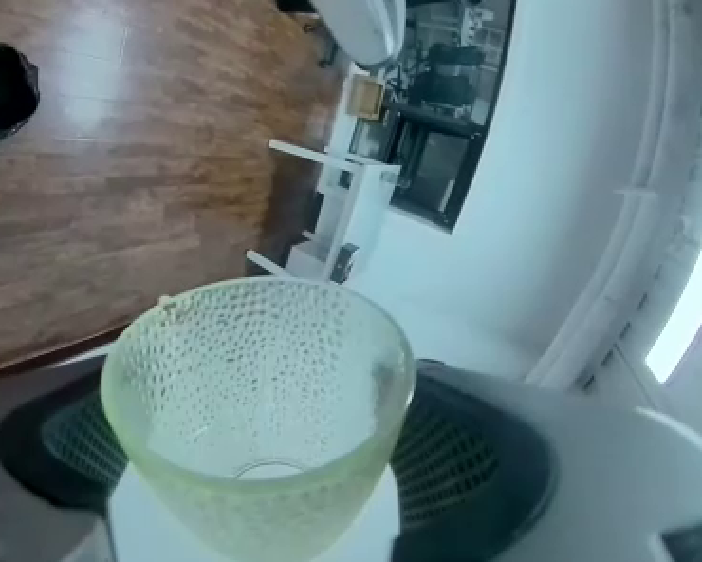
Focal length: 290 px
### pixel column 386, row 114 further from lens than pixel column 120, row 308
yes

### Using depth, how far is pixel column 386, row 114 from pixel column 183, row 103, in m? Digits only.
1.80

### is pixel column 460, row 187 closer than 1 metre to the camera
no

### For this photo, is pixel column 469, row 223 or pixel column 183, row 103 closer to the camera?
pixel column 183, row 103

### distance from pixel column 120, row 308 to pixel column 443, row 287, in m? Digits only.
2.00

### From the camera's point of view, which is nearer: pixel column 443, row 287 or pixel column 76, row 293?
pixel column 76, row 293

